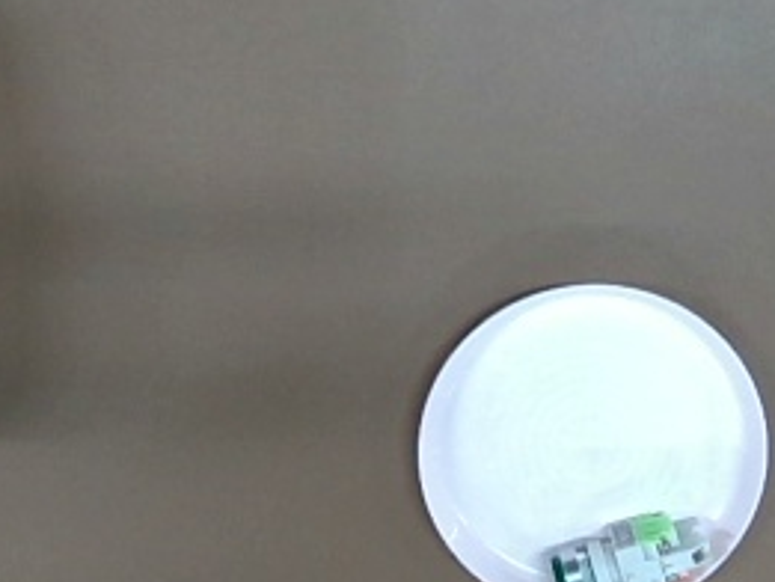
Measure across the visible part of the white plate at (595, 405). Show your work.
True span ~ 18.5 cm
Edges: (420, 452), (767, 452)
Span in pixels = 767 - 420 = 347 px
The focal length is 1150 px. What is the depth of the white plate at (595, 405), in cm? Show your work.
Distance from the camera = focal length * true span / span in pixels = 1150 * 18.5 / 347 = 61.3 cm
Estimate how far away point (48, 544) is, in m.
0.645
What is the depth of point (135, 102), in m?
0.603
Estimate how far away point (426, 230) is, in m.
0.609
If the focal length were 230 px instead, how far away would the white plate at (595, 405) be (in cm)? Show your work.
Distance from the camera = focal length * true span / span in pixels = 230 * 18.5 / 347 = 12.3 cm
